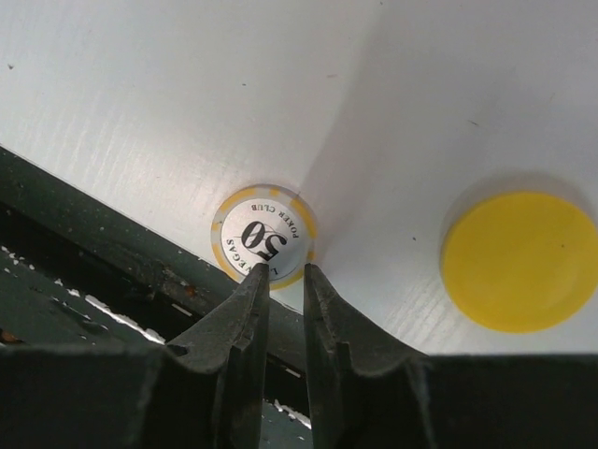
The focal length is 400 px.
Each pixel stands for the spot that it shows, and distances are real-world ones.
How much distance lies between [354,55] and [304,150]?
0.113ft

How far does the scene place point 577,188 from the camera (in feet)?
0.429

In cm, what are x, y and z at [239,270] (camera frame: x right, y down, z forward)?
(-2.3, 1.8, 15.4)

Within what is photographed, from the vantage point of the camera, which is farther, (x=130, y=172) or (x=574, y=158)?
(x=130, y=172)

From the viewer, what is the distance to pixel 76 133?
0.152 metres

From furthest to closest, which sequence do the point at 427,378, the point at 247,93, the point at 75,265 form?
the point at 75,265 → the point at 247,93 → the point at 427,378

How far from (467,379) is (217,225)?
0.127m

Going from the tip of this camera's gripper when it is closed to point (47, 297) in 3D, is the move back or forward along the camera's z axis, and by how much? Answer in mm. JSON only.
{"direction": "forward", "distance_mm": 22}

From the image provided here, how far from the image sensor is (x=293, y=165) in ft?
0.468

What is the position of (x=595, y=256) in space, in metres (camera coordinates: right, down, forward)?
(0.096, 0.010, 0.131)

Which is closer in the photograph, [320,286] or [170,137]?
[320,286]

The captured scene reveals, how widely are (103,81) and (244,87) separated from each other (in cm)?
5.3

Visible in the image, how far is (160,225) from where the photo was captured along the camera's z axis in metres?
0.156

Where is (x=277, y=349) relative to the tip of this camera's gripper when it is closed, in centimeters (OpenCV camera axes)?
(-0.5, 3.5, 1.7)

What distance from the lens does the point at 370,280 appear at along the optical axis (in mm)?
150

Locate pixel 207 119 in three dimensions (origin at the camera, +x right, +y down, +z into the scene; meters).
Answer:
(-0.032, -0.037, 0.143)

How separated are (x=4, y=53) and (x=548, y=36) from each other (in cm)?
18.7

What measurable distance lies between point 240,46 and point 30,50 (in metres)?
0.081

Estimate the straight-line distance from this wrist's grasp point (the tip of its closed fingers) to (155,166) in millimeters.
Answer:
63

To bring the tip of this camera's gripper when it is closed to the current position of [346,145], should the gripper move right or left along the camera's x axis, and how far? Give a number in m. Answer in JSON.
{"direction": "right", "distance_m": 0.021}

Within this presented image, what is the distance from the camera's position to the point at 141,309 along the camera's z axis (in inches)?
6.69

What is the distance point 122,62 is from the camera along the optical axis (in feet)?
0.465

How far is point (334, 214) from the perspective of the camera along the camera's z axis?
0.477 ft

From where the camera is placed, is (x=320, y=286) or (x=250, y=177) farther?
(x=250, y=177)

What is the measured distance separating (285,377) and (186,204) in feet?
0.272

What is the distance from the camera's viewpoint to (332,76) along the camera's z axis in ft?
0.435

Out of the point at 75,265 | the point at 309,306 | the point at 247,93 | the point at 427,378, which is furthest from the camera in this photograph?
the point at 75,265
